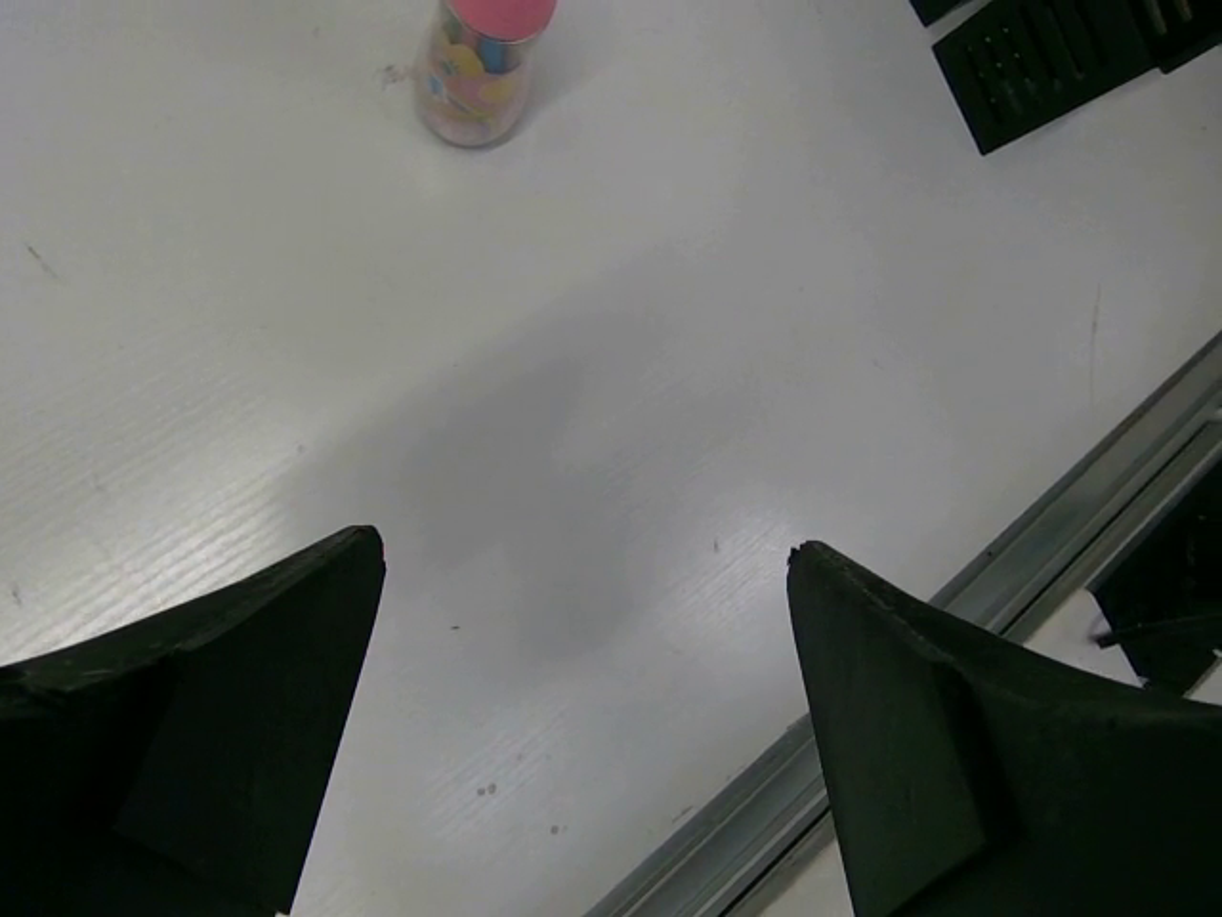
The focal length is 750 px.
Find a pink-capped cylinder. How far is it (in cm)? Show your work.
Location: (472, 67)
Edges: (422, 47), (530, 80)
Apparent size = sqrt((530 - 422)^2 + (80 - 47)^2) = 113 px
Actual size ≈ 4.5 cm
Distance from the camera = focal length * actual size / apparent size = 750 * 4.5 / 113 = 29.9 cm
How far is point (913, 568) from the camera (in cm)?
43.9
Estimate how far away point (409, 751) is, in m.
0.341
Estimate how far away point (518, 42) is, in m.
0.273
